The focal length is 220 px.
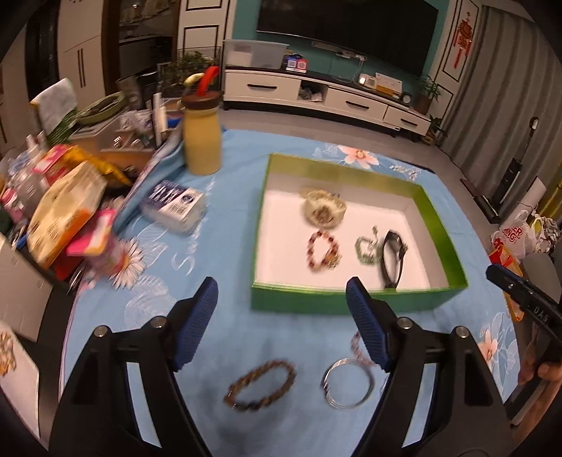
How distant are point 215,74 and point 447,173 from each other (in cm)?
231.1

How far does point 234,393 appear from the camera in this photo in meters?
0.158

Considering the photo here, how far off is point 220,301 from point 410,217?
0.351 m

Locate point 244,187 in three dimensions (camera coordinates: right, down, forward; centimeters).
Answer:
(-6.1, -5.8, 35.5)

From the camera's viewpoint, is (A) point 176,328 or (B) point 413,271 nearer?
(A) point 176,328

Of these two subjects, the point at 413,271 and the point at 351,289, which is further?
the point at 413,271

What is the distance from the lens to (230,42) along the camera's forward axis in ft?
3.842

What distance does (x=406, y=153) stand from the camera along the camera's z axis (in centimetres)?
171.4

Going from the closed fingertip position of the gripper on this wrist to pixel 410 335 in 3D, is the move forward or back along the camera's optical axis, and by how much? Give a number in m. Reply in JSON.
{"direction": "back", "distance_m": 0.067}

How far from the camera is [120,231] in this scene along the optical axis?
0.249 meters

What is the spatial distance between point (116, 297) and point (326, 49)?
2.187 metres

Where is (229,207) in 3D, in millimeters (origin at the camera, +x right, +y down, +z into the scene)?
(-77, -23, 321)

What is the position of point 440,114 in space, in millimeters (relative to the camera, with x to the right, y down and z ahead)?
(1951, -1314, 1842)

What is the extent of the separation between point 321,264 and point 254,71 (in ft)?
5.421

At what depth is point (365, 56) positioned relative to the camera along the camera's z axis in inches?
58.17

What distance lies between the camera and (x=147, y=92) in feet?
0.982

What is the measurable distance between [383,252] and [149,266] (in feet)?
1.060

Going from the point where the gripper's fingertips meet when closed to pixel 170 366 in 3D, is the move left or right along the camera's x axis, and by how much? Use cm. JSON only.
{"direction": "left", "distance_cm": 3.8}

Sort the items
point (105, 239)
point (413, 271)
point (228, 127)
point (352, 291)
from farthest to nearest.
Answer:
point (228, 127)
point (413, 271)
point (105, 239)
point (352, 291)

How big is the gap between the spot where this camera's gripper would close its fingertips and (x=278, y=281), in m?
0.128

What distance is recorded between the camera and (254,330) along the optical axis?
21.1cm

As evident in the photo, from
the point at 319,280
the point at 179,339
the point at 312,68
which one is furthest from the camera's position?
the point at 312,68

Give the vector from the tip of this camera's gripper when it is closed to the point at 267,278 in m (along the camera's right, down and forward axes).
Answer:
(-0.016, 0.032, 0.123)

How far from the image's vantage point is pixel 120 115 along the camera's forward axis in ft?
0.999

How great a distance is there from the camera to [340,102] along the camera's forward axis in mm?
1611

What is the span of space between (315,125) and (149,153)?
1626 mm

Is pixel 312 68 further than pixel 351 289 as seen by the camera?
Yes
